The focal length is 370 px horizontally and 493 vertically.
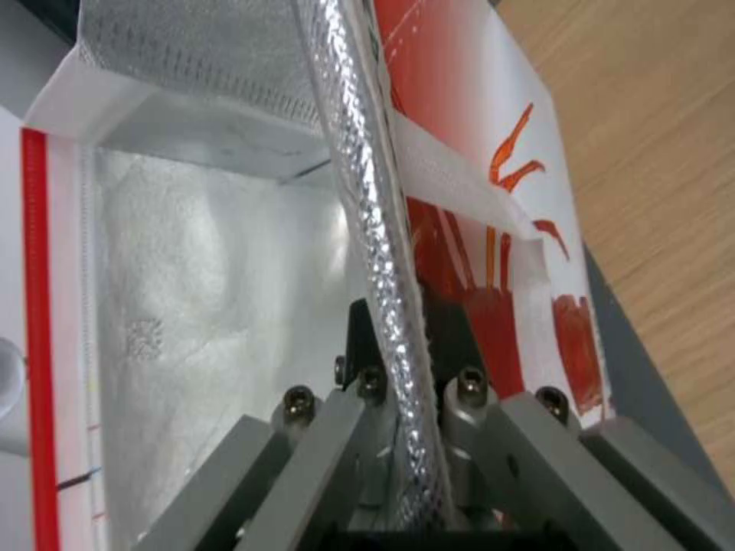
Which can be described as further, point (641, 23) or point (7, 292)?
point (7, 292)

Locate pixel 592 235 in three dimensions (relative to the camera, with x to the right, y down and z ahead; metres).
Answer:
(0.220, -0.032, 0.368)

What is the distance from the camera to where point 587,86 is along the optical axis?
0.434m

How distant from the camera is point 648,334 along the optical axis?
31.0 centimetres

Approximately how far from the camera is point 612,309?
33.4 cm

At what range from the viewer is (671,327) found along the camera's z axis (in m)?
0.301

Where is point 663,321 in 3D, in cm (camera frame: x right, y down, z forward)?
(24.1, 2.6, 30.6)

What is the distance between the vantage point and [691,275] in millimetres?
305

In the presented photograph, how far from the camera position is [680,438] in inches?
10.76

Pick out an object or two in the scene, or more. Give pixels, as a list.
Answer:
- white handle strap [468, 192]

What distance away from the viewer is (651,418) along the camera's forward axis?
0.948ft

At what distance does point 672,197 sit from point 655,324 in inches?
3.68

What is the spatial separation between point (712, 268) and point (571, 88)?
0.227m

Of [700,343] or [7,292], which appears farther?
[7,292]

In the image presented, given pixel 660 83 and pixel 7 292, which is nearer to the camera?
pixel 660 83

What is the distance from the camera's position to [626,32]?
426 millimetres

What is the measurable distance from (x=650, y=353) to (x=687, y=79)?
21.4cm

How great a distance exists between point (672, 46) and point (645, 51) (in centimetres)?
2.3
